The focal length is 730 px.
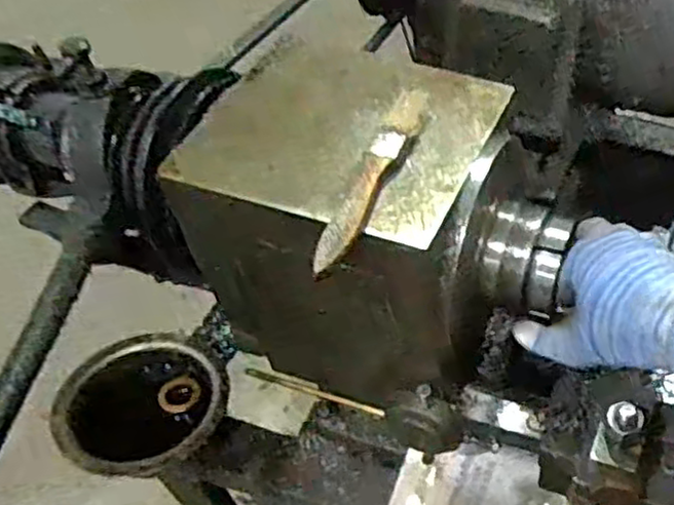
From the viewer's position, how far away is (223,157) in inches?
18.83

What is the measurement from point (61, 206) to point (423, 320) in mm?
294

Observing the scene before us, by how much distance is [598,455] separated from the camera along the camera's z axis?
14.38 inches

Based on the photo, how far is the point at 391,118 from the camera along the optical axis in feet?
1.523

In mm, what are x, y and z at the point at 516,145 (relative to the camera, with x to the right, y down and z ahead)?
(172, -103, 689)

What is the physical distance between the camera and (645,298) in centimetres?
35.3

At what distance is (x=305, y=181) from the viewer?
0.455 m

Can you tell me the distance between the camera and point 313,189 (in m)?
0.449

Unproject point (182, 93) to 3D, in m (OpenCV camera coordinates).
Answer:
(-0.094, -0.103, 0.545)

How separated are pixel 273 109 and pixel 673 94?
0.400 m

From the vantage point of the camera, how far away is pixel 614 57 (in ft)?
2.192

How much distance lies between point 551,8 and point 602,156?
2.800ft

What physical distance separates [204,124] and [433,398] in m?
0.233

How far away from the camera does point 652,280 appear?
0.359 m

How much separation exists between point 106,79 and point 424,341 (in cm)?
28.4

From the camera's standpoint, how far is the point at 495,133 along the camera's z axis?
1.518 ft

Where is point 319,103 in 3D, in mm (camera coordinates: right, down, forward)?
(-6, -98, 521)

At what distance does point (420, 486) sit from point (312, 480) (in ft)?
0.336
